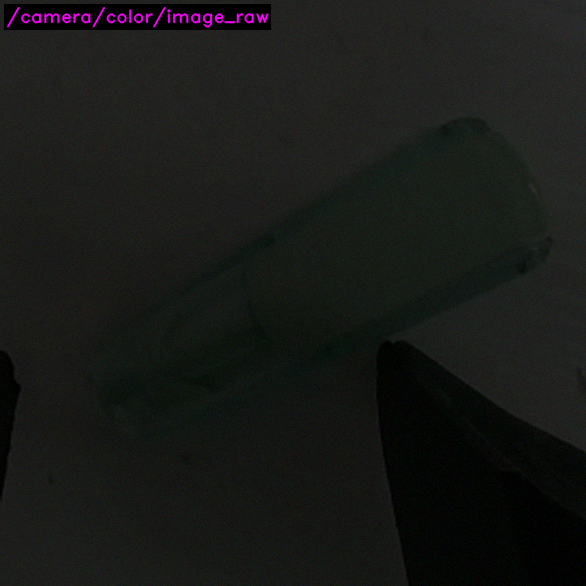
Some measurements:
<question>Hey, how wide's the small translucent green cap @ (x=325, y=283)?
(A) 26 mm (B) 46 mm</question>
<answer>A</answer>
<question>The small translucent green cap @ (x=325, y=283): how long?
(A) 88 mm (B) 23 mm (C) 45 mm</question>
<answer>A</answer>
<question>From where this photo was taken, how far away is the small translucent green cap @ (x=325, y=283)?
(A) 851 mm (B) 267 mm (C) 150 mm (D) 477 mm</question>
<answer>C</answer>
